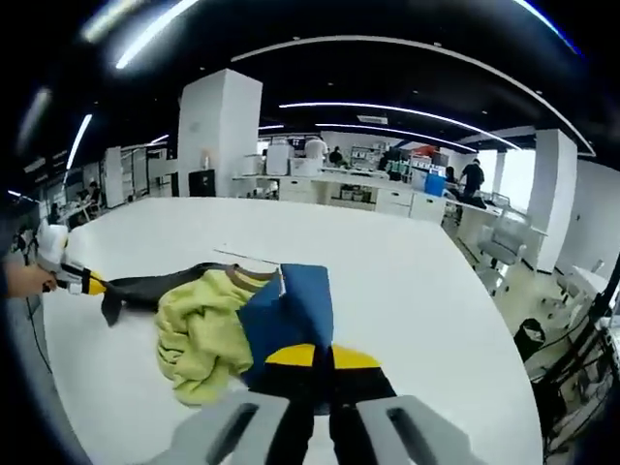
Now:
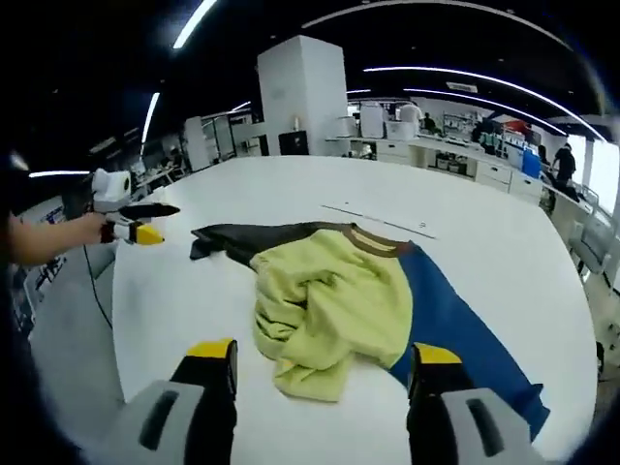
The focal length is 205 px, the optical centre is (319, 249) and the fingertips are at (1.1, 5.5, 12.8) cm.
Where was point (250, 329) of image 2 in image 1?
[155, 359]
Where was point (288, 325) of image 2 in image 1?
[178, 350]
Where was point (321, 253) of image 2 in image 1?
[204, 291]
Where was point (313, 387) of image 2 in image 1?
[202, 396]
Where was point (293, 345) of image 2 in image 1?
[180, 364]
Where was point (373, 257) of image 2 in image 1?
[245, 292]
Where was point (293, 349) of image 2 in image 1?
[181, 367]
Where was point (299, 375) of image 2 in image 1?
[190, 387]
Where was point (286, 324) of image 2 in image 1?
[177, 350]
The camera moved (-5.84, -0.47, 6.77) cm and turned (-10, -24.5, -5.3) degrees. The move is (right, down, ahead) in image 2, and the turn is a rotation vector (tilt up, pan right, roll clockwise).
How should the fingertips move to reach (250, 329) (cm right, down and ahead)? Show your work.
In image 1: (155, 359)
Lens distortion: too large to triangulate
Depth by eye ~ 23.1 cm
Right of the camera ~ -8.6 cm
Down from the camera ~ 10.0 cm
From the fingertips = (right, down, depth) - fingertips = (-8.6, 10.0, 23.1) - (1.1, 5.5, 12.8) = (-9.7, 4.5, 10.3) cm
Would the fingertips close on that exact spot? no
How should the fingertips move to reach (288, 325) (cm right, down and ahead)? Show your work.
In image 1: (178, 350)
Lens distortion: too large to triangulate
Depth by eye ~ 21.1 cm
Right of the camera ~ -3.4 cm
Down from the camera ~ 8.3 cm
From the fingertips = (right, down, depth) - fingertips = (-3.4, 8.3, 21.1) - (1.1, 5.5, 12.8) = (-4.5, 2.8, 8.3) cm
Would the fingertips close on that exact spot? no
